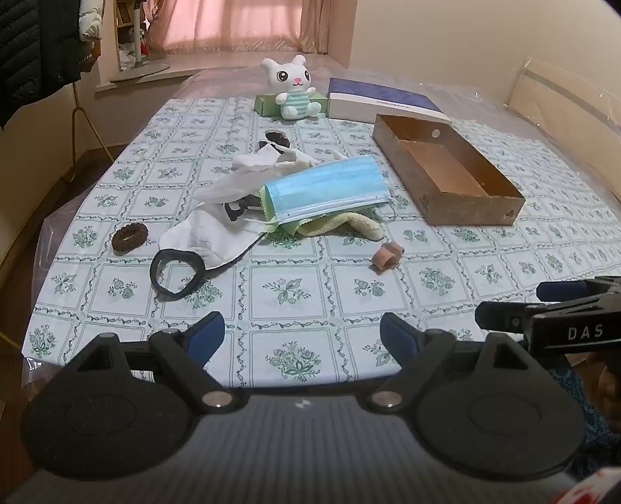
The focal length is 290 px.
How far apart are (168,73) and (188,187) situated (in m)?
1.301

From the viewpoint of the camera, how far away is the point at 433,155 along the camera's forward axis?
24.93 inches

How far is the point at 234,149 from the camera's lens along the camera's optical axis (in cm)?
55.9

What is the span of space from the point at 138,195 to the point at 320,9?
2.033 meters

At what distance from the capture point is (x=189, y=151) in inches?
21.17

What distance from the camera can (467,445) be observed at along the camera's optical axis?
0.131ft

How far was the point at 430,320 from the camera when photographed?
31.7cm

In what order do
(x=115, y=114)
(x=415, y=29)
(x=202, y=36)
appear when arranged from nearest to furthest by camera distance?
(x=415, y=29), (x=115, y=114), (x=202, y=36)

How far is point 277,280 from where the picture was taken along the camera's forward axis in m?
0.342

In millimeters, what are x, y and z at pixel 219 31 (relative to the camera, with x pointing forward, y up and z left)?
(1679, 1613, 628)

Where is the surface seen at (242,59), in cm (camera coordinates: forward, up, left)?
(151.0, 116.0, 37.9)

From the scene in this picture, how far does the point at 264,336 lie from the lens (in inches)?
11.39

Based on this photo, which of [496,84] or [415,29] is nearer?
[415,29]

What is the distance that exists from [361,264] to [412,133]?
47.9 centimetres

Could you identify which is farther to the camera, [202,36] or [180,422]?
[202,36]

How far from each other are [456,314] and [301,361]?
8.04 inches

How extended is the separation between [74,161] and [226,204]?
163.1 cm

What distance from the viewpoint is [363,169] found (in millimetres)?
414

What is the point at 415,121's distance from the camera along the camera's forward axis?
64.9cm

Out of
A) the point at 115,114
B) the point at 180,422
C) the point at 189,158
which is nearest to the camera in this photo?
the point at 180,422

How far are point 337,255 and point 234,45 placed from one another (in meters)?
2.133

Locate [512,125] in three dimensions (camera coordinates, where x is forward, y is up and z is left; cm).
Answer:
(107.2, 60.3, -104.4)

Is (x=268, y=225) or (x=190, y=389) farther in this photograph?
(x=268, y=225)
